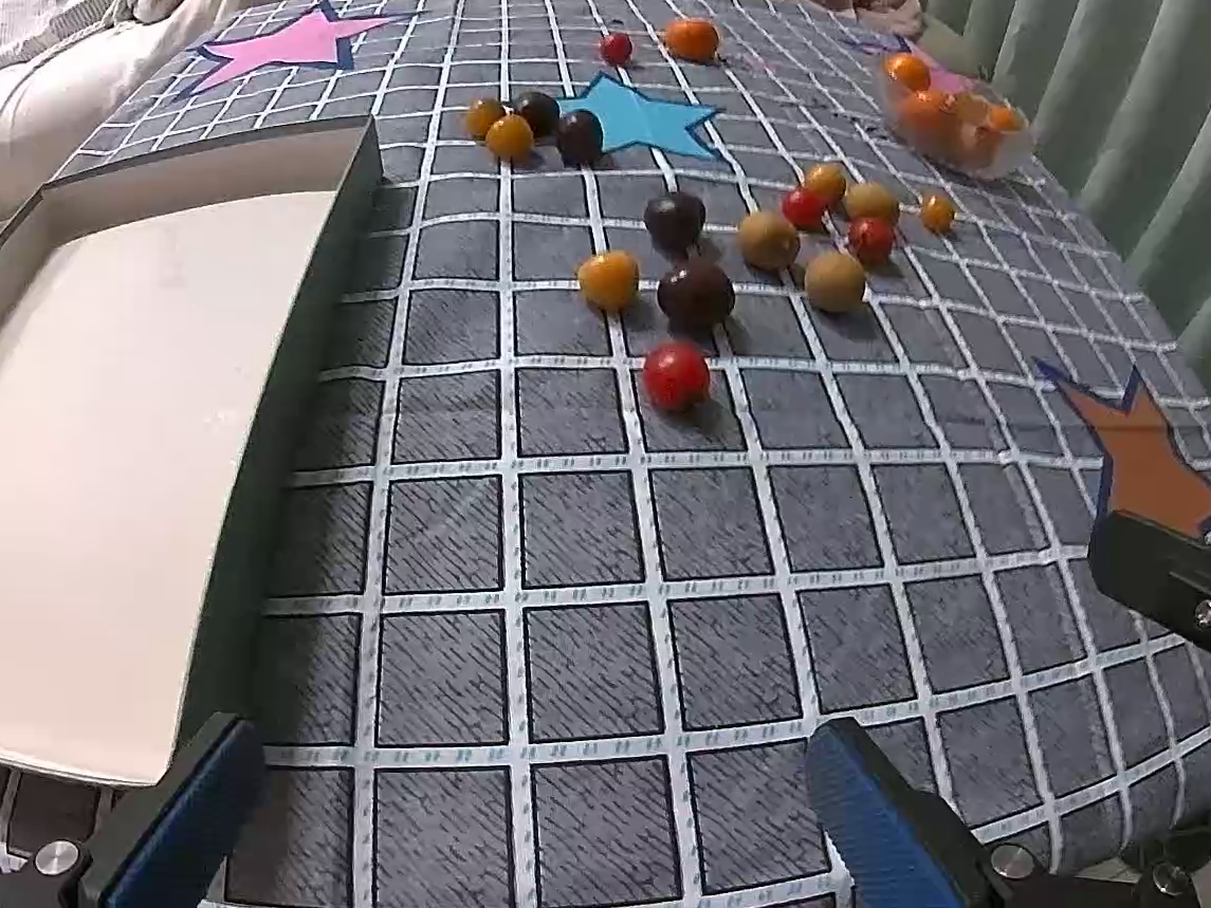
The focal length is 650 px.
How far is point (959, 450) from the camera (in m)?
0.203
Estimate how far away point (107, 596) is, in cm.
17.2
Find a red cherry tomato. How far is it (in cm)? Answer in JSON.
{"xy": [674, 374], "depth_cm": 19.8}
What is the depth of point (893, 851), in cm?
7.2
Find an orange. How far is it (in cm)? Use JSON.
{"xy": [909, 70], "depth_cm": 30.5}
